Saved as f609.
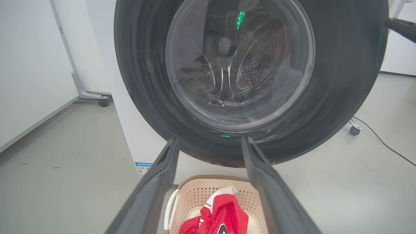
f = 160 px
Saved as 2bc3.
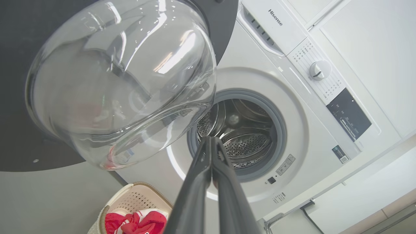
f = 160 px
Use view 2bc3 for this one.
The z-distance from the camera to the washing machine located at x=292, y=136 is 50.2 cm.
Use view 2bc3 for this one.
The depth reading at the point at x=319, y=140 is 48.1 cm.
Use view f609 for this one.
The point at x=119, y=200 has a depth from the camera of 47.0 cm.
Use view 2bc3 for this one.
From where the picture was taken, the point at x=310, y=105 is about 46.7 cm away.
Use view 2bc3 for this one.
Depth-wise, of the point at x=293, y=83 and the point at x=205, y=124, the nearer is the point at x=293, y=83.
